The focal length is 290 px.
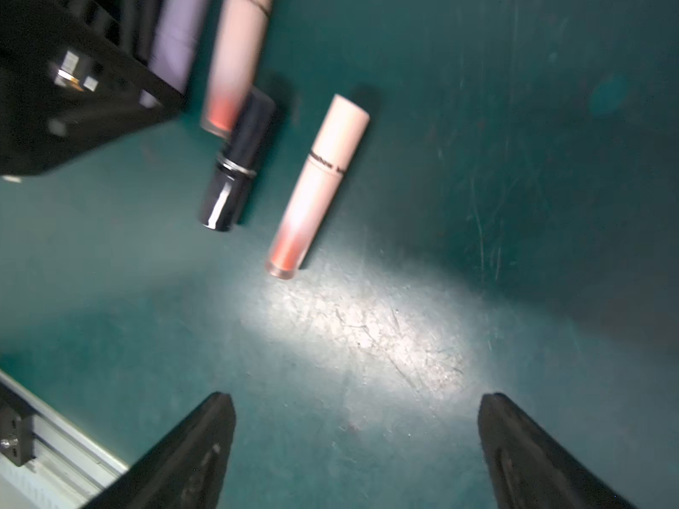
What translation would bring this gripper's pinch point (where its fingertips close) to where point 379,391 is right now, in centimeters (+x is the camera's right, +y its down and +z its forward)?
(2.0, 2.6, 7.2)

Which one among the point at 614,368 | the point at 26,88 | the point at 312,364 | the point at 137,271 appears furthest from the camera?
the point at 137,271

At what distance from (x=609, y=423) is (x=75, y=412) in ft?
1.330

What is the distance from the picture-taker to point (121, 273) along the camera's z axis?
9.12 inches

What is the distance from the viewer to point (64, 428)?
290 mm

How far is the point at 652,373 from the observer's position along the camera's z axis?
121 millimetres

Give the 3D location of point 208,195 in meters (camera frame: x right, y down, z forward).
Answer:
(-0.078, -0.033, 0.173)

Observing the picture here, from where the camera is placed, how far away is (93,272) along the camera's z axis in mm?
243

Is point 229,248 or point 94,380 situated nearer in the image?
point 229,248

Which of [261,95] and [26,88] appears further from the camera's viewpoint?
[261,95]

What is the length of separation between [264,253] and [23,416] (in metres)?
0.328

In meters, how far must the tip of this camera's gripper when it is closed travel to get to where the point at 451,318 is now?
0.077

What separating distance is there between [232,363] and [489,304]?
16.9 centimetres

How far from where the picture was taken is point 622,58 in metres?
0.109

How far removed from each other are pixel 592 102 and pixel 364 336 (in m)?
0.148

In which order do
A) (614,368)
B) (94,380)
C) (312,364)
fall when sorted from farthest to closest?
(94,380) → (312,364) → (614,368)

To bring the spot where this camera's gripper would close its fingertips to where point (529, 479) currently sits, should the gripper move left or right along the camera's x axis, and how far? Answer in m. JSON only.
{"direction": "right", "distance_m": 0.044}

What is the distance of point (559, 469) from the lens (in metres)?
0.064

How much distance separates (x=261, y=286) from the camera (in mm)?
187

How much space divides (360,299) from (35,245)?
0.993 feet

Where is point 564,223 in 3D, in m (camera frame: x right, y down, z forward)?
(0.101, -0.013, 0.124)

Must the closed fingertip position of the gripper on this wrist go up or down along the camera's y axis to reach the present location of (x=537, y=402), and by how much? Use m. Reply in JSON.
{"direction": "down", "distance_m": 0.020}

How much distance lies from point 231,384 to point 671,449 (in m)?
0.239

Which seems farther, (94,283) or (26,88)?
(94,283)

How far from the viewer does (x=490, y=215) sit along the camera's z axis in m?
0.135

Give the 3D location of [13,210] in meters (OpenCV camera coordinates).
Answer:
(-0.294, -0.037, 0.269)

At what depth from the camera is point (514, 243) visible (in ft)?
0.435
